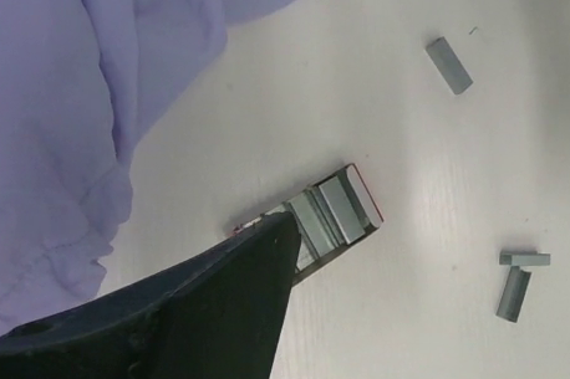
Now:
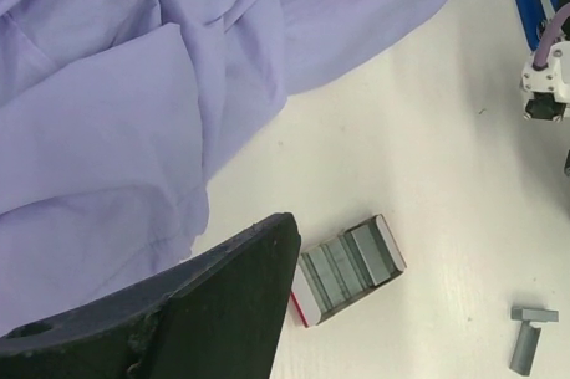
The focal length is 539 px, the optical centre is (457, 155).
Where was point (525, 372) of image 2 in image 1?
[513, 318]
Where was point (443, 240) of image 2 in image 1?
[426, 185]
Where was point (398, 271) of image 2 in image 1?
[373, 227]
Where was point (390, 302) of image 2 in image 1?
[365, 260]
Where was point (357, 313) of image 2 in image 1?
[329, 275]
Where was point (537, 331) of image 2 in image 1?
[526, 275]
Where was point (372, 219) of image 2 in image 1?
[343, 170]
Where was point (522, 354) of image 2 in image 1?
[510, 300]
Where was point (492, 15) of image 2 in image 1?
out of view
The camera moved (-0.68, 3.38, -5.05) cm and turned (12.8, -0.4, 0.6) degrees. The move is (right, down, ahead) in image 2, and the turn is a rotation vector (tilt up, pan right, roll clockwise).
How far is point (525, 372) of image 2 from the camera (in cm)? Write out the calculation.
Same point in image 1: (513, 318)
Lens distortion: small
Without the rotation = (513, 318) rotated by (-12.8, 0.4, -0.6) degrees = (525, 461)
Disparity in y = 461 − 372 = 89 px
Pixels from centre = 461 − 155 = 306 px
Depth = (focal length × move down − pixels from centre × move ahead) / disparity = (539 × 3.38 − 306 × (-5.05)) / 89 = (1821.82 − (-1545.3)) / 89 = 3367.12 / 89 = 37.8 cm
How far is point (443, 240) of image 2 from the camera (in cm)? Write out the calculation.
Same point in image 1: (426, 185)
Lens distortion: small
Without the rotation = (426, 185) rotated by (-12.8, 0.4, -0.6) degrees = (430, 310)
Disparity in y = 310 − 240 = 70 px
Pixels from centre = 310 − 155 = 155 px
Depth = (focal length × move down − pixels from centre × move ahead) / disparity = (539 × 3.38 − 155 × (-5.05)) / 70 = (1821.82 − (-782.75)) / 70 = 2604.57 / 70 = 37.2 cm
